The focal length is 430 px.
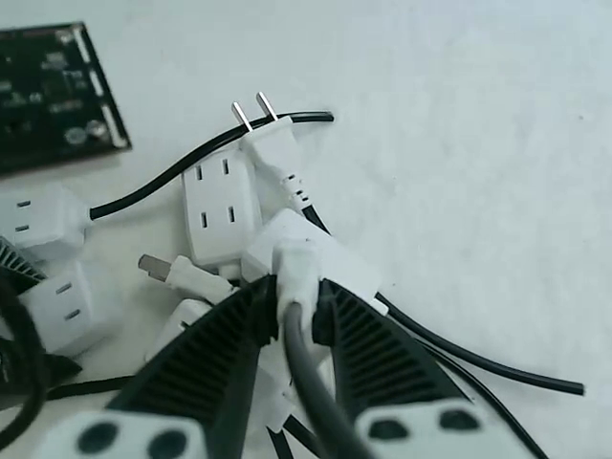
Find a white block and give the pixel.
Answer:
[288,234]

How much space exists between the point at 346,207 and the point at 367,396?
0.379 ft

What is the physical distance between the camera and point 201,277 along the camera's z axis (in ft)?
0.560

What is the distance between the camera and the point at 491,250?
179mm

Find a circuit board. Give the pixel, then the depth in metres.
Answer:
(53, 91), 0.219 metres

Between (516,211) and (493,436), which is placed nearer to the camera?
(493,436)

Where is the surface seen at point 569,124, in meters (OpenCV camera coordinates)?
(0.112, -0.047, 0.192)

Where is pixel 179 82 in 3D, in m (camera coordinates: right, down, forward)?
(-0.071, -0.076, 0.223)

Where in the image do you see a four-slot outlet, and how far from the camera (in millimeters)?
[222,205], 182 millimeters

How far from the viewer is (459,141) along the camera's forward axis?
0.195m

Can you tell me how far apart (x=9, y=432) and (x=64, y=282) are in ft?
0.212

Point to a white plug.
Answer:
[298,263]

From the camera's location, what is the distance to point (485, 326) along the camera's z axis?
17.0cm

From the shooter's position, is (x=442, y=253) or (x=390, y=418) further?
(x=442, y=253)

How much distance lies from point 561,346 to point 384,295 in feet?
0.226

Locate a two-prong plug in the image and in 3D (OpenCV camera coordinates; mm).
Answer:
[260,129], at (-25, -44, 190)

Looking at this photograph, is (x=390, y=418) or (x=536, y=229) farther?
(x=536, y=229)

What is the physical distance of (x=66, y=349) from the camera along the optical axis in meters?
0.175

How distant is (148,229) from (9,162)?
80 mm

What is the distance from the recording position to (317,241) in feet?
0.537

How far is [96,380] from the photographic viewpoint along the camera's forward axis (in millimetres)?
181

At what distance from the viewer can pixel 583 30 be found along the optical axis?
0.675 feet
